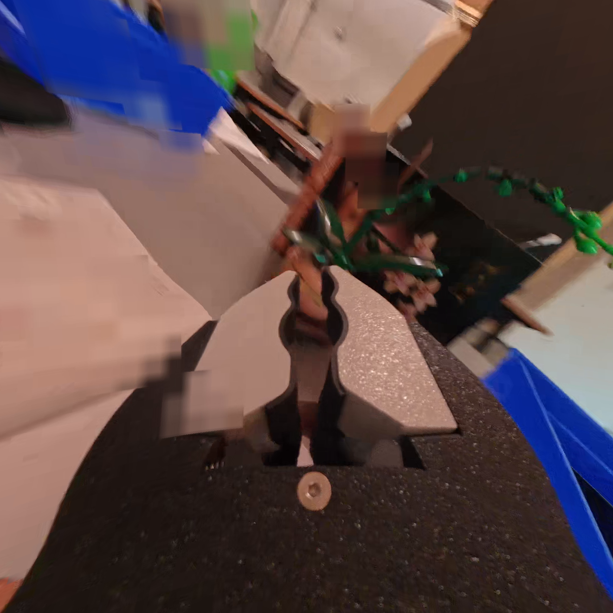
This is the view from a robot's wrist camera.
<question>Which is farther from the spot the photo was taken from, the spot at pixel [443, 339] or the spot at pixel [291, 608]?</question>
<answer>The spot at pixel [443, 339]</answer>
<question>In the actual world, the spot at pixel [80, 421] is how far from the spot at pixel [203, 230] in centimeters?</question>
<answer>Approx. 24.0 cm</answer>
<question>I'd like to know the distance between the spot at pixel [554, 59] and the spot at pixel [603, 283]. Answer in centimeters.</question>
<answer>Approx. 451.3 cm</answer>
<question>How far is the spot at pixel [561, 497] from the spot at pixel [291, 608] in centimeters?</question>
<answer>Approx. 17.8 cm</answer>
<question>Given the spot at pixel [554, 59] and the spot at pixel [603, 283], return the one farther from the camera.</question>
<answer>The spot at pixel [603, 283]</answer>
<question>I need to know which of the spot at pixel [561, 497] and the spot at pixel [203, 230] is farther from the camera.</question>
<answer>The spot at pixel [203, 230]</answer>
